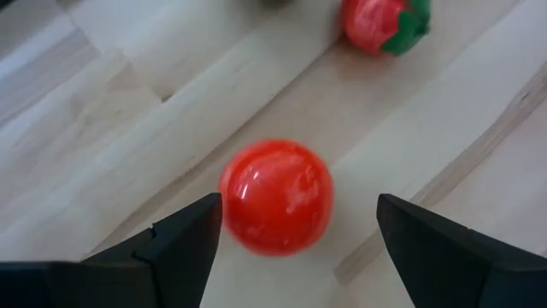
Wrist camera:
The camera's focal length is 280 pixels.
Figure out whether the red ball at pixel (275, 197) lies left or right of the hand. left
